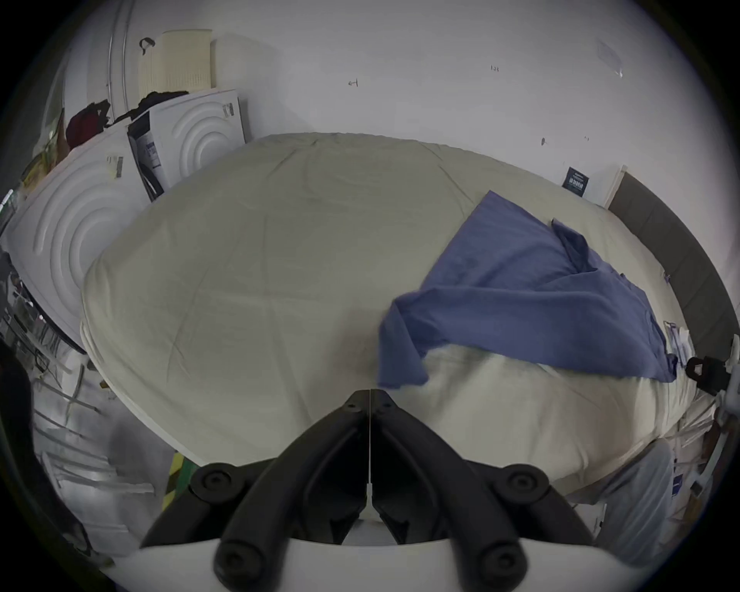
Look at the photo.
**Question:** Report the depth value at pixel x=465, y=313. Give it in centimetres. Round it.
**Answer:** 21 centimetres

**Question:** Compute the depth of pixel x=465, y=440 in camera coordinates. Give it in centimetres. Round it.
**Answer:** 14 centimetres

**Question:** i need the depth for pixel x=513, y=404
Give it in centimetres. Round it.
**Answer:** 16 centimetres

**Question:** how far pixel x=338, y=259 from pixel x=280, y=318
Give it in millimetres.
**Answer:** 100 millimetres

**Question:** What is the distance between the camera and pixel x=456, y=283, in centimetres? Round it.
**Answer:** 24 centimetres

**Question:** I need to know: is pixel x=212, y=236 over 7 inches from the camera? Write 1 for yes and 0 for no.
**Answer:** 1

